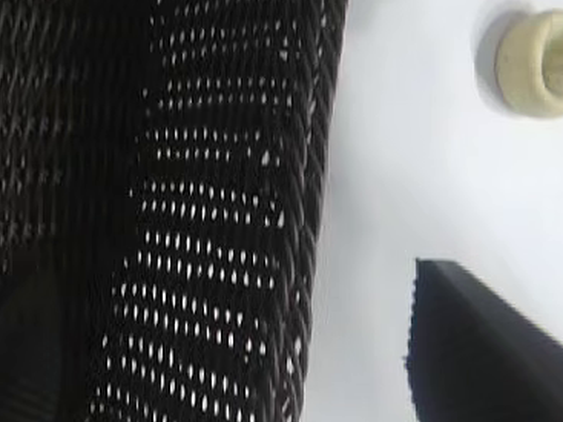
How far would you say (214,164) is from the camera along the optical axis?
0.30 m

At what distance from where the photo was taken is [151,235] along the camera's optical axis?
1.083 ft

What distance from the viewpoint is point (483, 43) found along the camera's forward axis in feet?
1.57

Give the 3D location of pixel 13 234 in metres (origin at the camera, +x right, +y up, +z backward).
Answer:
(-0.108, -0.009, -0.317)

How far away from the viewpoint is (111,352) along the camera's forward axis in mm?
337

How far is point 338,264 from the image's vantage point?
0.43 m

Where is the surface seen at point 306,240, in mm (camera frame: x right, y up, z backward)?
(8, -10, -276)

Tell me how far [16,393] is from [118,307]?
0.25 m

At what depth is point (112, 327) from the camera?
33.8 cm

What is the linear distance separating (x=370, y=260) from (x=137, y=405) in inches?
6.67

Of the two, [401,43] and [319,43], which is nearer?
[319,43]

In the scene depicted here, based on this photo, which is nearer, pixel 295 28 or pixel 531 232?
pixel 295 28

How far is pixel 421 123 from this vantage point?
455 mm

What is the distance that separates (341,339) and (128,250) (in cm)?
14.6

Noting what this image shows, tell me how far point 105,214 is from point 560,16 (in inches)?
12.23

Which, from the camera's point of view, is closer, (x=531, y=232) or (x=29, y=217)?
(x=29, y=217)

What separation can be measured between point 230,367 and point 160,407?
1.69 inches

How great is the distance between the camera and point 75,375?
336 mm

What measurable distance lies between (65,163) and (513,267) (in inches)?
11.92

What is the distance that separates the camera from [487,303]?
0.11m

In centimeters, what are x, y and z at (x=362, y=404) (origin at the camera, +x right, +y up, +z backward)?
(4.4, -10.4, -44.8)
